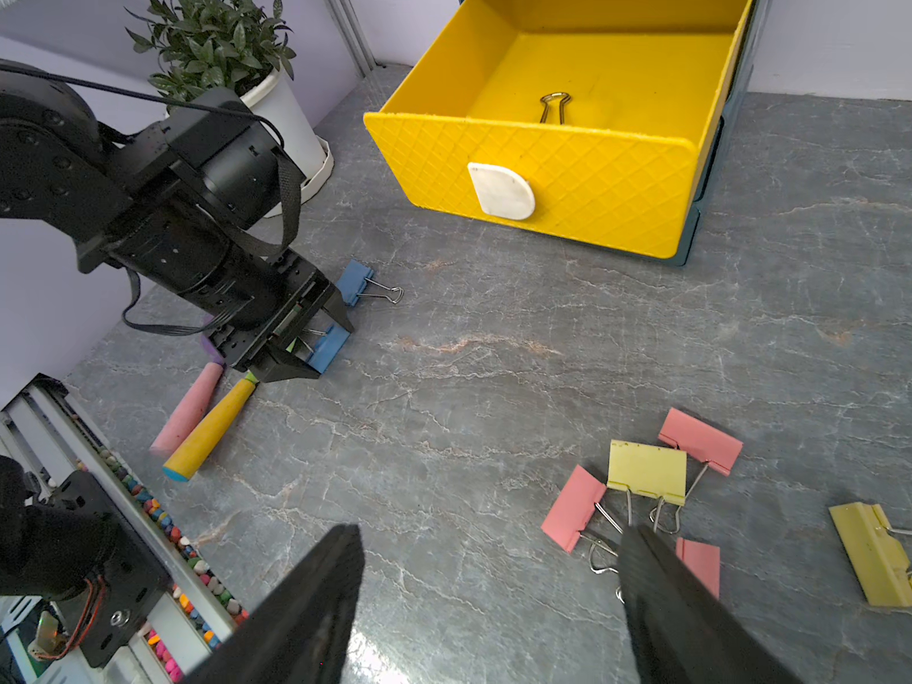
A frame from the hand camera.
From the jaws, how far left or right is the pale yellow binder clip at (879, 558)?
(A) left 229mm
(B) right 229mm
B
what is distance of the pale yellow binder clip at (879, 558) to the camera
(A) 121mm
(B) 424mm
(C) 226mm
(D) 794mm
C
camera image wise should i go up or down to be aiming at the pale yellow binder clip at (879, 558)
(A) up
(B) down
B
